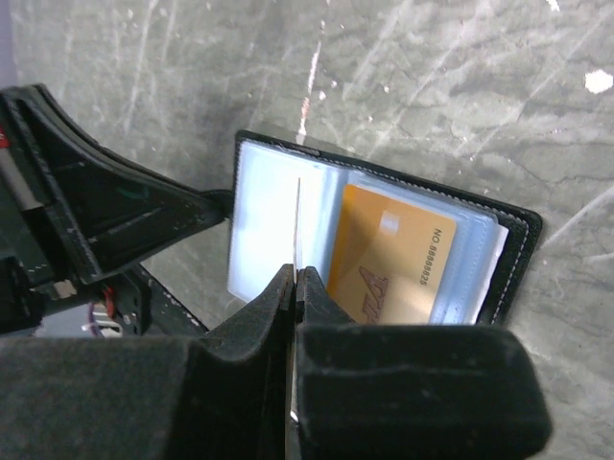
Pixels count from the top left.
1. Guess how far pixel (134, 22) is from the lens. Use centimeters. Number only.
28.5
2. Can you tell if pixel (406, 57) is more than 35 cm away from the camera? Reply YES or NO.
NO
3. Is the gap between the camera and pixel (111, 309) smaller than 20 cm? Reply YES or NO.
NO
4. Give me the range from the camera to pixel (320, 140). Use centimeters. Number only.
19.3
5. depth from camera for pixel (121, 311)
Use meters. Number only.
0.384
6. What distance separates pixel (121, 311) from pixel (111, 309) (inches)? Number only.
0.6
